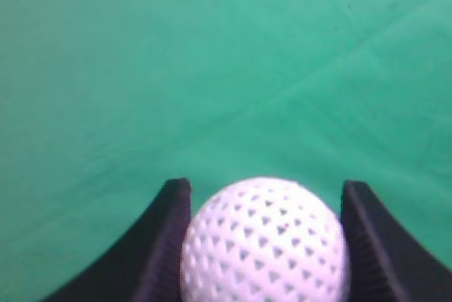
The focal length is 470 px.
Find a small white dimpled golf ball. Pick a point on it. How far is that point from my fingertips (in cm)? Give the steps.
Where the fingertips would meet: at (269, 218), depth ≈ 12.0 cm
Small white dimpled golf ball: at (265, 263), depth ≈ 9.5 cm
Forward = object depth - fingertip depth = 9.5 - 12.0 = -2.5 cm
Right of the fingertips ≈ -0.1 cm
Down from the fingertips ≈ 0.2 cm
Straight-line distance = √(forward² + right² + down²) = √((-2.5)² + (-0.1)² + 0.2²) = 2.5 cm
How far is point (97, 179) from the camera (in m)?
0.299
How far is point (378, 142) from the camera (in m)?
0.305
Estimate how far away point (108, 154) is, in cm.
30.0
